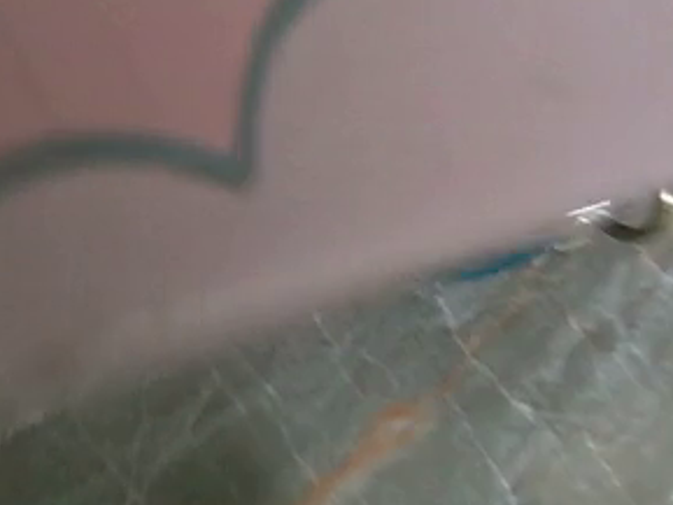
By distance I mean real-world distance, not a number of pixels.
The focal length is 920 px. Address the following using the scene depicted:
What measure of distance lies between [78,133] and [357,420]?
0.10 m

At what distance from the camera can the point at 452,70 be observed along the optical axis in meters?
0.03

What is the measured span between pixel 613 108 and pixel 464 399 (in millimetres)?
94

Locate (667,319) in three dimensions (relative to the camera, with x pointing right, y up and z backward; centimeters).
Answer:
(5.2, -1.1, -14.9)

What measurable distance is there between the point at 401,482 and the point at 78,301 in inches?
3.98

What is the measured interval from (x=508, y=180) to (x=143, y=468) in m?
0.08

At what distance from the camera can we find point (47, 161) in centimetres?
2.5

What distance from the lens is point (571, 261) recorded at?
5.47 inches

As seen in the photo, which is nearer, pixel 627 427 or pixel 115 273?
pixel 115 273

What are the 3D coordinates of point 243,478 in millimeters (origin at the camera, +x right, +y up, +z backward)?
(-11, -27, -109)

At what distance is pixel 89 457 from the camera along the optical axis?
0.328 ft

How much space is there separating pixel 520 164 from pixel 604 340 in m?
0.11

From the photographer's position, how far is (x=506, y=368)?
0.431 ft

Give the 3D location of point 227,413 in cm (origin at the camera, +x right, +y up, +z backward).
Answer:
(-1.3, -1.9, -10.9)

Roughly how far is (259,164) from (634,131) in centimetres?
1.7

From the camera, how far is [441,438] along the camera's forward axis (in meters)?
0.12

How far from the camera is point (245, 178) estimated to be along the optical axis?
1.12 inches

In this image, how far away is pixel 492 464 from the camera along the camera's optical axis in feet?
0.42

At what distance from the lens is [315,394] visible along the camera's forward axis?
0.12 meters

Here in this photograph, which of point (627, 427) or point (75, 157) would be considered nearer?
point (75, 157)
